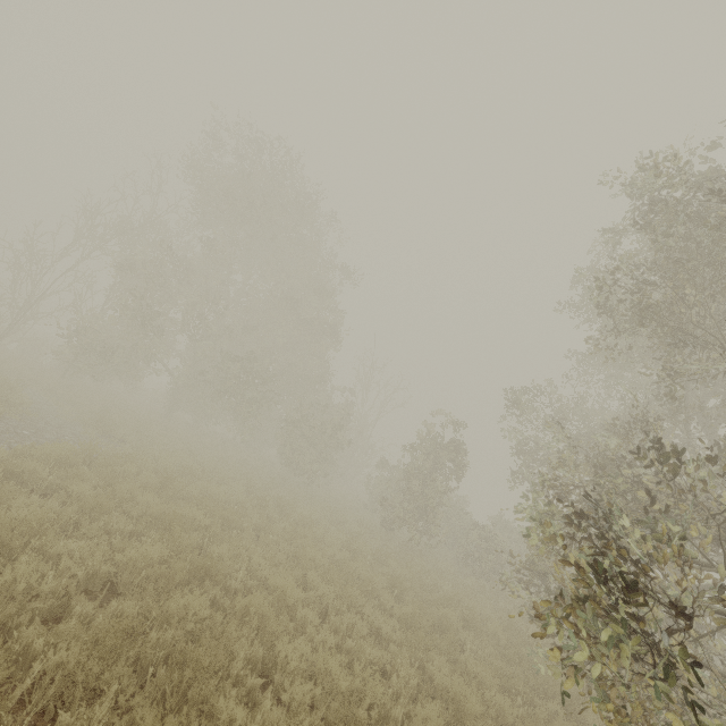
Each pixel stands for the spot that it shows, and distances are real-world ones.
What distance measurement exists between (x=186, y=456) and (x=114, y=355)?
7.77 metres

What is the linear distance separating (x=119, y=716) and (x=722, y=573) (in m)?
5.83

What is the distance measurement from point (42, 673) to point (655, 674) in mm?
5682

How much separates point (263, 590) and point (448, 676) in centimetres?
350

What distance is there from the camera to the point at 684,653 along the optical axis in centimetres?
282

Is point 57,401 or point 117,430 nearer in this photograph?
point 117,430

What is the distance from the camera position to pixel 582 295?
13.8m

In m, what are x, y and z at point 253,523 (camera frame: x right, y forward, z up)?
(-3.15, 10.45, -4.62)

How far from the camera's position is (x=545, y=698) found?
745cm

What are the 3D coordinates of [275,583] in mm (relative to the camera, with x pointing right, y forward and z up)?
(-1568, 6473, -3934)

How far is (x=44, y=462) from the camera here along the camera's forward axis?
7871mm

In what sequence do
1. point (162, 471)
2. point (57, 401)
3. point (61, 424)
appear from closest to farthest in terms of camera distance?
point (162, 471), point (61, 424), point (57, 401)

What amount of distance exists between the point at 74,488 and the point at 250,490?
24.0 ft

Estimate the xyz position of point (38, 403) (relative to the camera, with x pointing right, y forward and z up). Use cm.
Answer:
(-1274, 1423, -158)

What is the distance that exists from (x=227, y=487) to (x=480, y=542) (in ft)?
37.8

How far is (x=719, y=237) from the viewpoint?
7141mm

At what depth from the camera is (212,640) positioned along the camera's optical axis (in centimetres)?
454

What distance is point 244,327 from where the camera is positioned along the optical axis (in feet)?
64.2

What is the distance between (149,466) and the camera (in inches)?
422

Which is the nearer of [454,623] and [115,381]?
[454,623]

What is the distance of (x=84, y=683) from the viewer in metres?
3.36

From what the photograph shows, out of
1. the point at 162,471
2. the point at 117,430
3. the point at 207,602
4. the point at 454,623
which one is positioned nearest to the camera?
the point at 207,602
